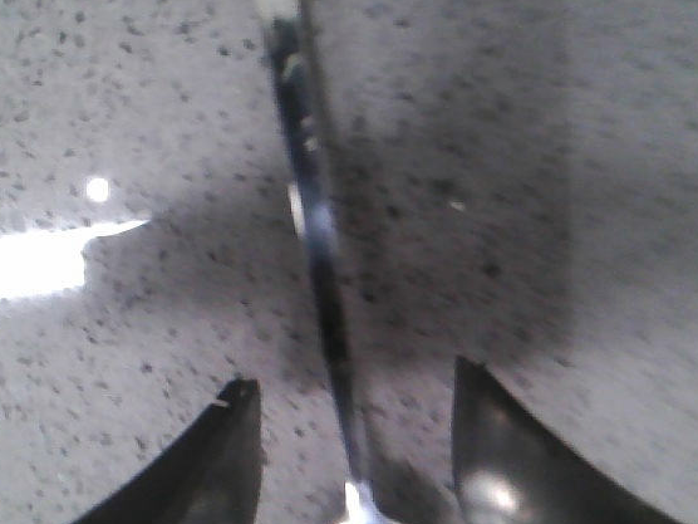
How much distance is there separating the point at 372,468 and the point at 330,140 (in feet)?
0.271

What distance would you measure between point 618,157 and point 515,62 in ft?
0.109

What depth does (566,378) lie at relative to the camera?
15.7 centimetres

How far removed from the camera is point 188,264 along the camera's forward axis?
5.39 inches

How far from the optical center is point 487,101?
0.135 metres

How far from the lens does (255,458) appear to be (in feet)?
0.350

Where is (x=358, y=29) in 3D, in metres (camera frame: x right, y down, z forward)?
(0.002, -0.048, 0.128)

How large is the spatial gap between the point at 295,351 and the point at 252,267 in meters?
0.023

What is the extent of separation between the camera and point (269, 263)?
0.456 feet

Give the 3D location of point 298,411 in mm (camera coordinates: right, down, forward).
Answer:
(-12, 36, 150)

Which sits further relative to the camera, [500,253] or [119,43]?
[500,253]

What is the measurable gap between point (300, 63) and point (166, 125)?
31mm

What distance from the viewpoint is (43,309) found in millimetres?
136

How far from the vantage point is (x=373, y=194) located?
137 millimetres

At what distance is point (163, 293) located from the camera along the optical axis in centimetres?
13.8

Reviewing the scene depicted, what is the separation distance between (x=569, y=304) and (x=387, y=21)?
0.258 ft

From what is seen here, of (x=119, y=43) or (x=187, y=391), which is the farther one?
(x=187, y=391)

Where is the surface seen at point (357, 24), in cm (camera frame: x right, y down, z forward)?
(0.2, -4.9, 12.7)

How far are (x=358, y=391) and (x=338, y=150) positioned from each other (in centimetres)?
5.8

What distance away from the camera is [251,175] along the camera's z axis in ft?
0.436
